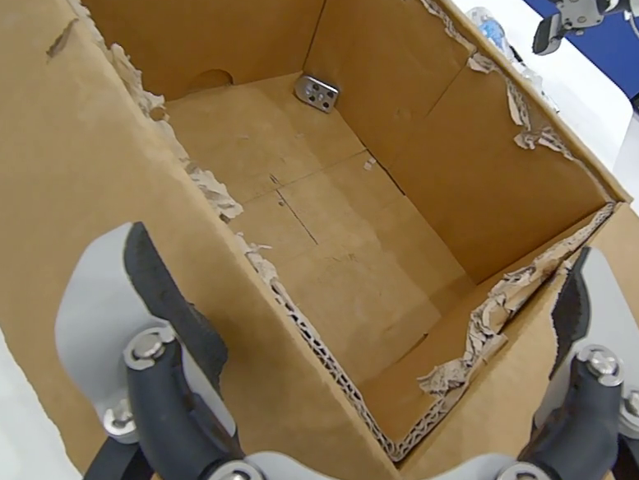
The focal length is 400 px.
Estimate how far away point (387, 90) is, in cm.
37.6
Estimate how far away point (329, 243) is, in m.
0.34
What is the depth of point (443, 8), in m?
0.32
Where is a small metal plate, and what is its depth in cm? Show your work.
Position in the image: (317, 93)
Opposite edges: (295, 84), (336, 102)
Span in pixels = √((336 − 295)² + (102 − 84)²) = 45 px
Physical span ≈ 4.6 cm
Depth = focal length × physical span / span in pixels = 400 × 4.6 / 45 = 40.9 cm
